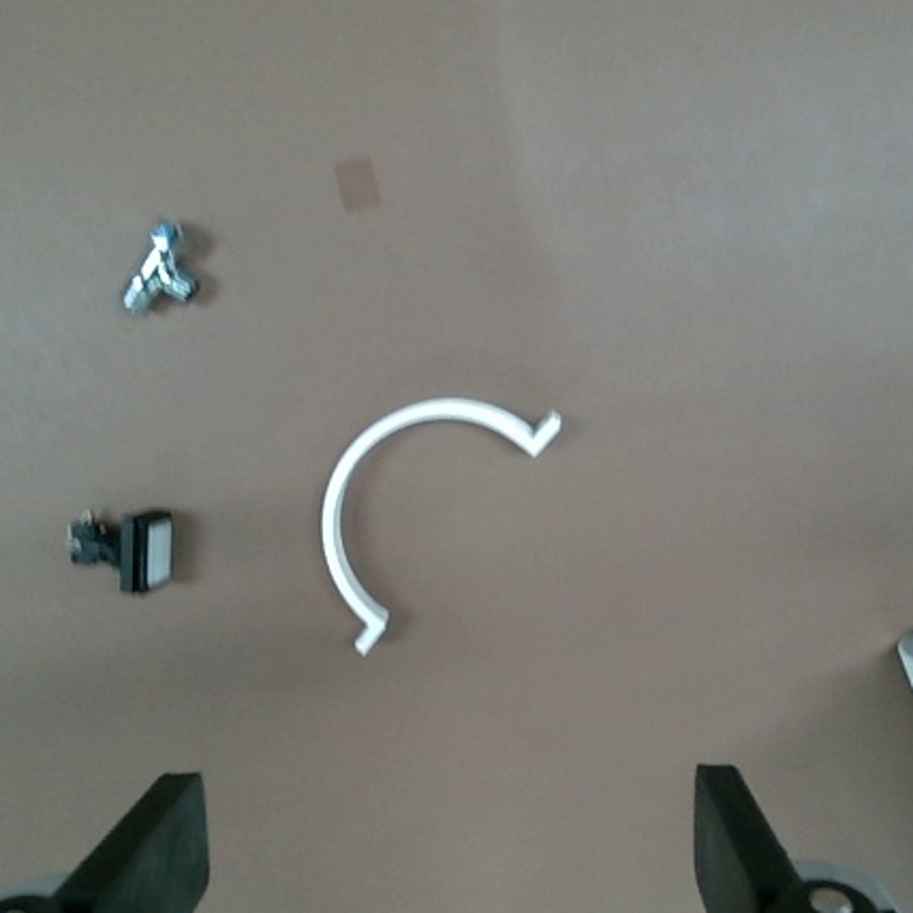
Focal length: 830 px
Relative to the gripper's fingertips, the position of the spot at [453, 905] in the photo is lower.
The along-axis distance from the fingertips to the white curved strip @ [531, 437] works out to 14.5 in.
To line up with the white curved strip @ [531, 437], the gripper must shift right.
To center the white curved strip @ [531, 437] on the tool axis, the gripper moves 1.0 in right and 2.1 in up.
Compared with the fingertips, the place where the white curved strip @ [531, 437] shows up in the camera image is higher.
